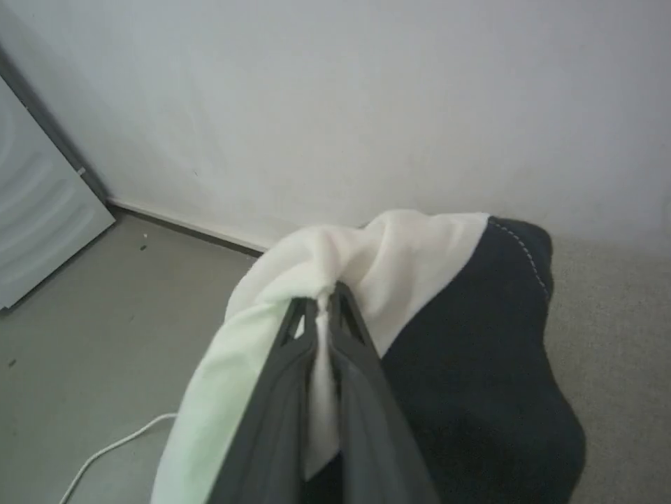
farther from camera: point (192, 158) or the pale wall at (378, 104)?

Point (192, 158).

